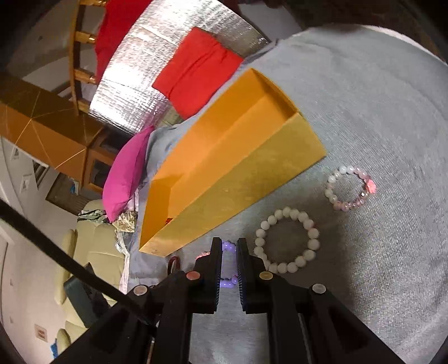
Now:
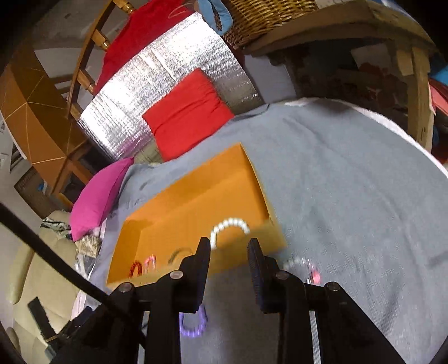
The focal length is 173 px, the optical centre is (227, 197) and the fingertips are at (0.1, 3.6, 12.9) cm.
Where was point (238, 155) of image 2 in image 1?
[254, 81]
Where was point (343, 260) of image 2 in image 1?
[398, 165]
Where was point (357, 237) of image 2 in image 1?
[406, 137]
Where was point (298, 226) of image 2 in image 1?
[336, 133]
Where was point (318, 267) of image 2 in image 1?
[371, 176]
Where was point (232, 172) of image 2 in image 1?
[253, 102]
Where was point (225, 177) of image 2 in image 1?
[246, 107]
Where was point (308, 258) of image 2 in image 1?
[356, 166]
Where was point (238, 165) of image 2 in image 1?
[257, 92]
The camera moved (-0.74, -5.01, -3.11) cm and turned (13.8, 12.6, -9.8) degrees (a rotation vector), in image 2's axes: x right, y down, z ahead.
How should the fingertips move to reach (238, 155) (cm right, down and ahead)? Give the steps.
In image 1: (254, 81)
Lens distortion: too large to triangulate
Depth ≈ 33.3 cm
Right of the camera ≈ 2.3 cm
Down from the camera ≈ -8.2 cm
Offset = (right, down, depth) - fingertips = (2.3, -8.2, 33.3) - (0.1, 3.6, 12.9) = (2.2, -11.8, 20.4) cm
Between the fingers? no
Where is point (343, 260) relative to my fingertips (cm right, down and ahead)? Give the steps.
In image 1: (398, 165)
Lens distortion: too large to triangulate
Depth ≈ 15.1 cm
Right of the camera ≈ 13.1 cm
Down from the camera ≈ 7.0 cm
Offset = (right, down, depth) - fingertips = (13.1, 7.0, 15.1) - (0.1, 3.6, 12.9) = (13.0, 3.4, 2.2) cm
Between the fingers? no
